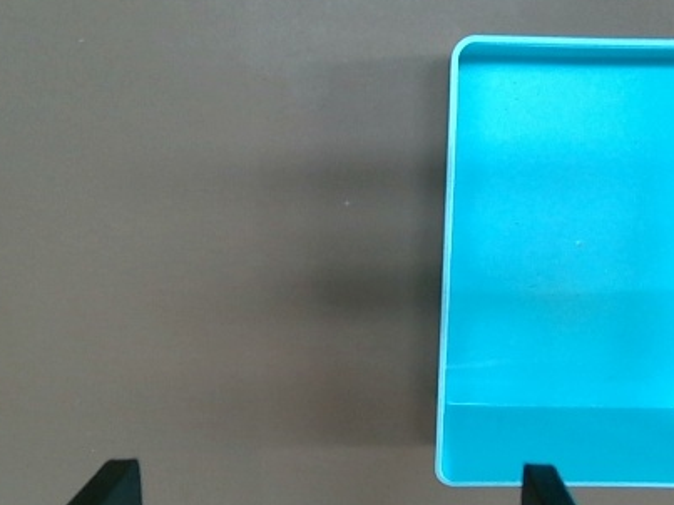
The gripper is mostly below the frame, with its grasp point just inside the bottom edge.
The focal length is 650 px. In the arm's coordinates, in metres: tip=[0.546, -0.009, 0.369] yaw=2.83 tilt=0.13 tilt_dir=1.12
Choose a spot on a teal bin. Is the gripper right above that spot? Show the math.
Teal bin: pixel (634, 176)
Where the gripper would land: (370, 205)
Error right in the picture ≈ 0.211 m
Error up in the picture ≈ 0.022 m
Picture right, in the arm's axes = (cos(yaw), sin(yaw)) = (cos(2.83), sin(2.83)) = (-0.952, 0.307)
Picture up, in the arm's axes = (-sin(yaw), cos(yaw)) = (-0.307, -0.952)
Move = error right × picture right + error up × picture up = 0.211 × (-0.952, 0.307) + 0.022 × (-0.307, -0.952) = (-0.208, 0.044) m
Goal = tip + move = (0.546, -0.009) + (-0.208, 0.044) = (0.338, 0.035) m
Length of the move = √((-0.208)² + 0.044²) = 0.213 m
Lined up (within 0.02 m)? 0.213 ≥ 0.02, so no
